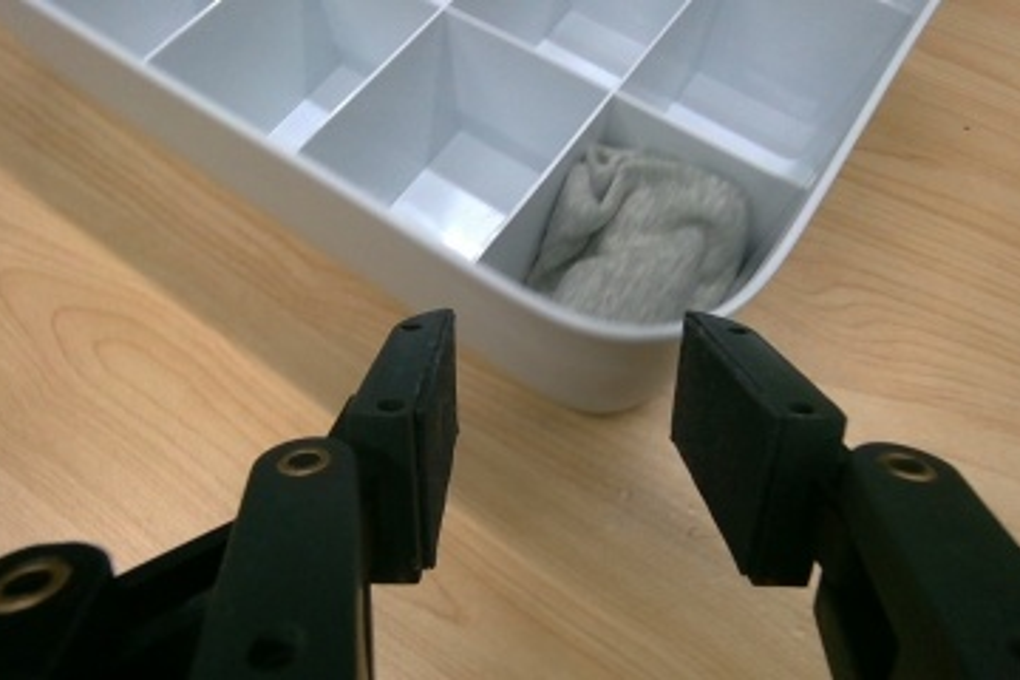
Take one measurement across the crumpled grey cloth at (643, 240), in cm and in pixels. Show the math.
Physical size ≈ 5.6 cm
Edges: (556, 208), (734, 275)
Apparent size = sqrt((734 - 556)^2 + (275 - 208)^2) = 190 px
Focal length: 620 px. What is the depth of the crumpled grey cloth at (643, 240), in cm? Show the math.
Depth = focal length * physical size / apparent size = 620 * 5.6 / 190 = 18.3 cm
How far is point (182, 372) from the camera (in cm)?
20.5
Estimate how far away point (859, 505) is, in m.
0.065
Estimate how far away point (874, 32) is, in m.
0.191
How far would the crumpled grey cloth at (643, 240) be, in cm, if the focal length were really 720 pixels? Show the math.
Depth = focal length * physical size / apparent size = 720 * 5.6 / 190 = 21.2 cm
